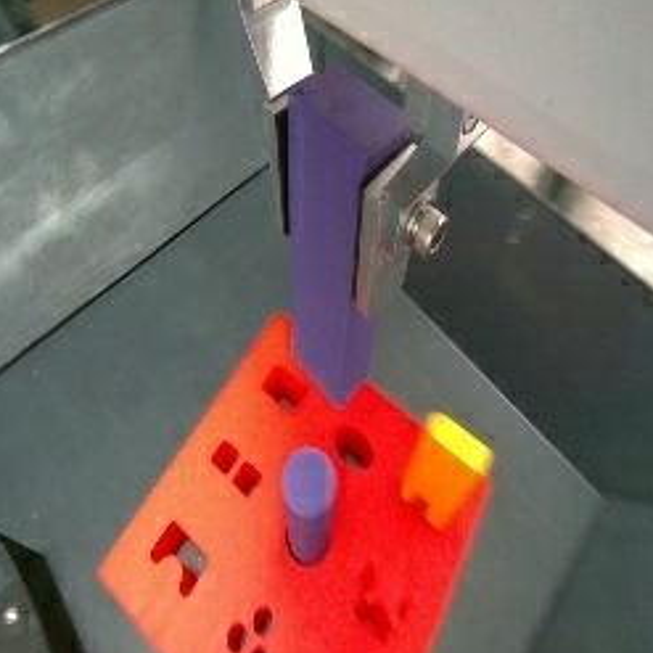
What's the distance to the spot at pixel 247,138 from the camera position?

about 0.563 m

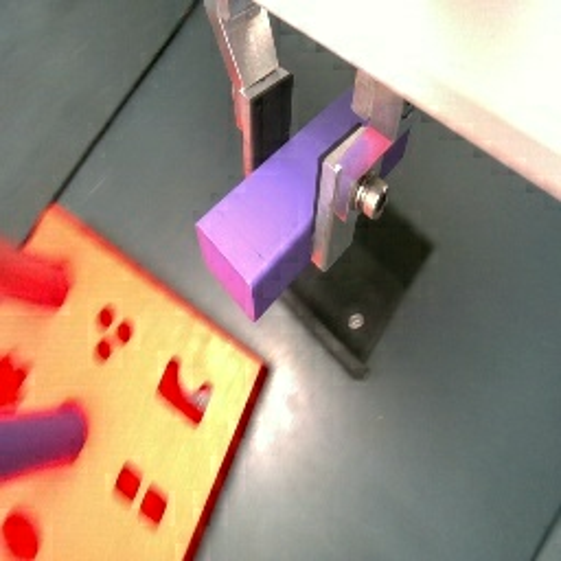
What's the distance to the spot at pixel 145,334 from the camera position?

about 0.283 m

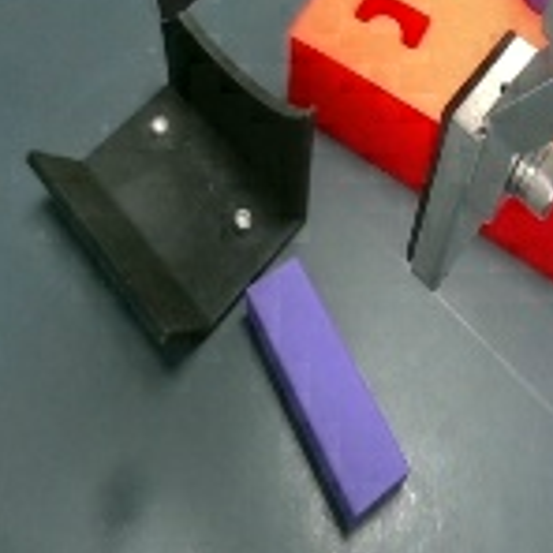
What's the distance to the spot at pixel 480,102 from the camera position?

about 0.110 m

